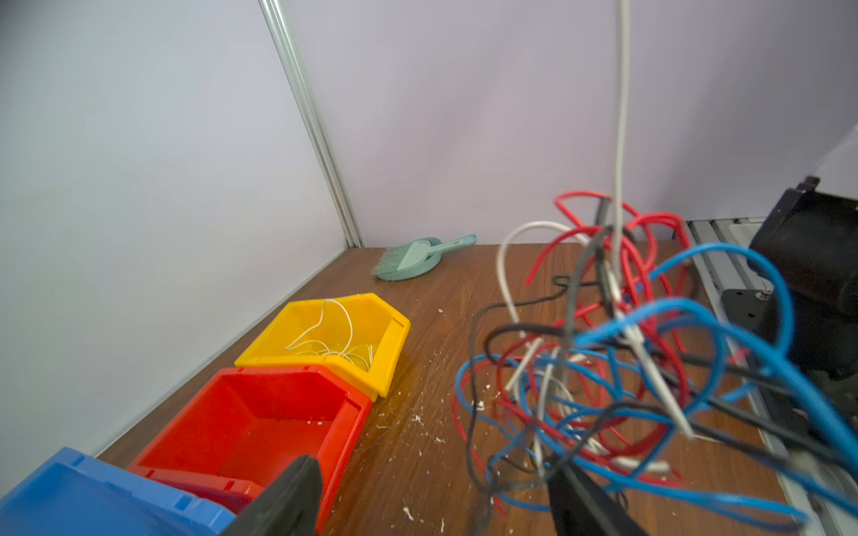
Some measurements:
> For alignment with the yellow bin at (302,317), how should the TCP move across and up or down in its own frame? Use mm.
192mm left, 150mm down
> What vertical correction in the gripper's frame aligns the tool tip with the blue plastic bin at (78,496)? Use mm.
166mm down
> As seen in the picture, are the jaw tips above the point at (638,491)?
yep
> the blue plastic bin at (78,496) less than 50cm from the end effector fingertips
yep
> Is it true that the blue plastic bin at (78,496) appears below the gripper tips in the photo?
yep
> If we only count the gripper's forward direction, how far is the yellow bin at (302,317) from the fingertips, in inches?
12.9in
